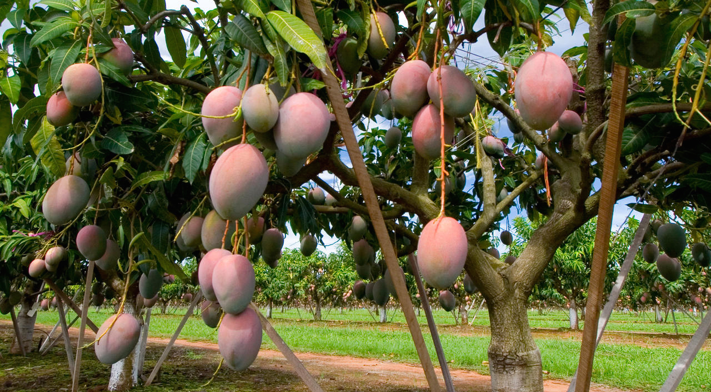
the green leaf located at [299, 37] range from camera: 113.6 cm
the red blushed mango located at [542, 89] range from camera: 115.3 cm
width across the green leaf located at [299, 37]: 4.6 cm
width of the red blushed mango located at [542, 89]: 10.6 cm
